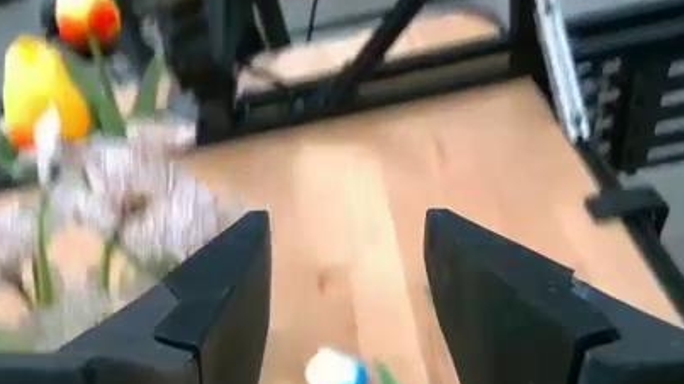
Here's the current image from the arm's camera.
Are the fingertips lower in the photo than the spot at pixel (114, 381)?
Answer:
No.
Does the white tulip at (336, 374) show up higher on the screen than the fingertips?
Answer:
No.
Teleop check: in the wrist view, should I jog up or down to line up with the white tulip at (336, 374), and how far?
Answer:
Down by 23.7 cm.
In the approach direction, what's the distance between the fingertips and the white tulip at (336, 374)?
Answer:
22.5 cm.
